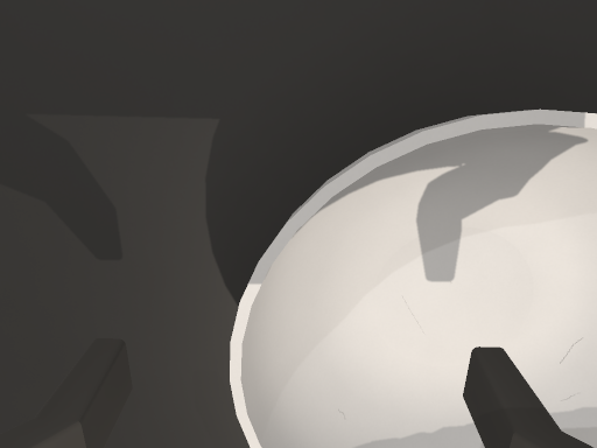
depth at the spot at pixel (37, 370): 0.18 meters
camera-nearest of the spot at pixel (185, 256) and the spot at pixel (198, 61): the spot at pixel (198, 61)
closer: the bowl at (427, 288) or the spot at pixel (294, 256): the spot at pixel (294, 256)
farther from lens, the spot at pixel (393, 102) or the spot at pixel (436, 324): the spot at pixel (436, 324)
